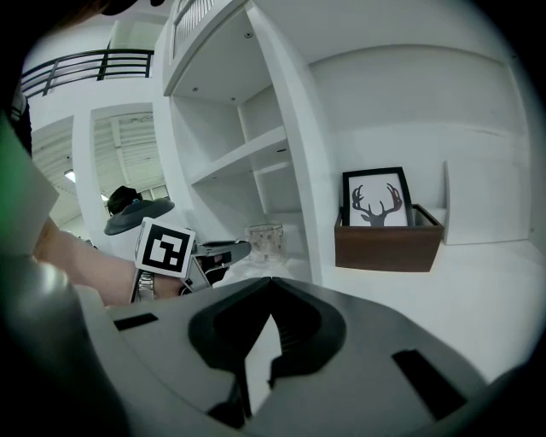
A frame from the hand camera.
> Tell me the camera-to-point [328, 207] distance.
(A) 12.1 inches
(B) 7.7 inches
B
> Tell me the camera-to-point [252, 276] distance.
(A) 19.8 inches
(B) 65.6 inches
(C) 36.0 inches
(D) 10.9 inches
D
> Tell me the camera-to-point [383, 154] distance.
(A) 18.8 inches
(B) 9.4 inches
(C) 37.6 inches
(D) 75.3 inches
B
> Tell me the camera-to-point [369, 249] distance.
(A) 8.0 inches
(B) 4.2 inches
A
